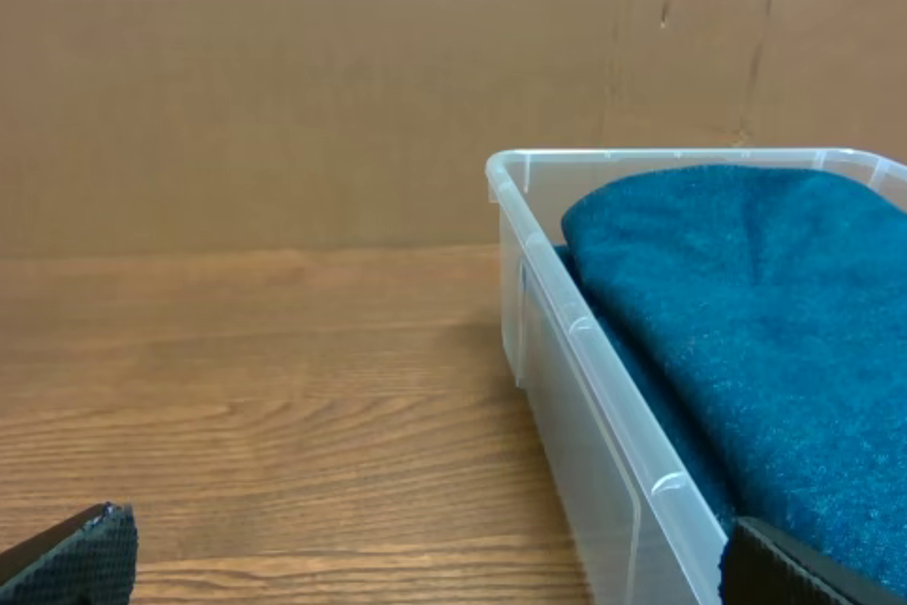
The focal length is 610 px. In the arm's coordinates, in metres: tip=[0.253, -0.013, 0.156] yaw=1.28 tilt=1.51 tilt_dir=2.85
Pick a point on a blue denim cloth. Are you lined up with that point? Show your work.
Blue denim cloth: pixel (819, 331)
Spot straight below the gripper: below the image
Error right in the image ≈ 0.158 m
Error up in the image ≈ 0.142 m
Image right, in the arm's axes = (cos(yaw), sin(yaw)) = (cos(1.28), sin(1.28)) = (0.287, 0.958)
Image up, in the arm's axes = (-sin(yaw), cos(yaw)) = (-0.958, 0.287)
Move = error right × image right + error up × image up = 0.158 × (0.287, 0.958) + 0.142 × (-0.958, 0.287) = (-0.091, 0.192) m
Target = tip + move = (0.253, -0.013) + (-0.091, 0.192) = (0.162, 0.179) m
Distance to move = √((-0.091)² + 0.192²) = 0.212 m
Lined up (within 0.02 m)? 0.212 ≥ 0.02, so no
